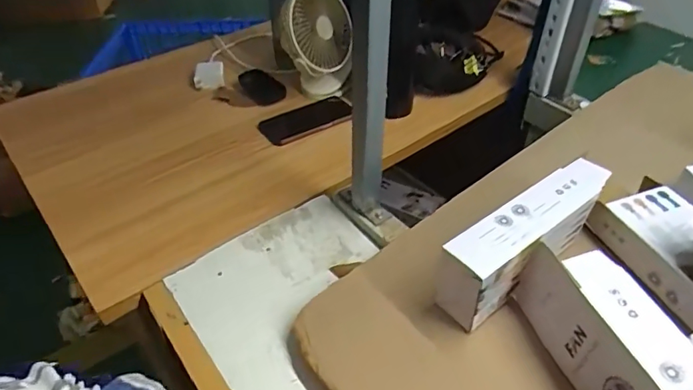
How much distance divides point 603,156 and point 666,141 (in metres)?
0.114

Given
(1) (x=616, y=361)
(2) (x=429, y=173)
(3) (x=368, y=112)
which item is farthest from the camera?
(2) (x=429, y=173)

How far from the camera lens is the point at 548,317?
1.641ft

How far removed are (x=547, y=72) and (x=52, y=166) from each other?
0.838m

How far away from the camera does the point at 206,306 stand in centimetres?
60.4

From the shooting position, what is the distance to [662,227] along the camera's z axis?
559 mm

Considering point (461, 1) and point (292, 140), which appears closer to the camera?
point (292, 140)

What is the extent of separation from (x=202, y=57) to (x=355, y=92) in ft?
2.115

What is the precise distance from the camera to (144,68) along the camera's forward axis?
3.563 feet

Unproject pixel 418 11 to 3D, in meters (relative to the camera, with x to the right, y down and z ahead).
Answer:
(0.115, -0.291, 0.796)

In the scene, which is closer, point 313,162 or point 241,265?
point 241,265

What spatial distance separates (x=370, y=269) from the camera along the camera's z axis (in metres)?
0.579

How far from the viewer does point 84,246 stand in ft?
2.245

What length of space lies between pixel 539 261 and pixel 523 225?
0.041m

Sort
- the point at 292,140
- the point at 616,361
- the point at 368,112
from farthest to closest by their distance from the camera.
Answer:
the point at 292,140, the point at 368,112, the point at 616,361

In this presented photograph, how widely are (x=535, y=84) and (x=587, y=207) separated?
0.402 m

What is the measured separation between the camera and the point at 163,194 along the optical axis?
75.3 centimetres

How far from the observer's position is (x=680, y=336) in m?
0.416

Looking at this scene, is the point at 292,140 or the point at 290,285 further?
the point at 292,140

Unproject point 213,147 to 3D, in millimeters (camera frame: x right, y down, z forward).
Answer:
(-218, -78, 824)

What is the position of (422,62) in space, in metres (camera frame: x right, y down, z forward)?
(0.141, -0.244, 0.925)

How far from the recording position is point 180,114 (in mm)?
909

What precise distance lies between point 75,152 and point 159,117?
0.154m
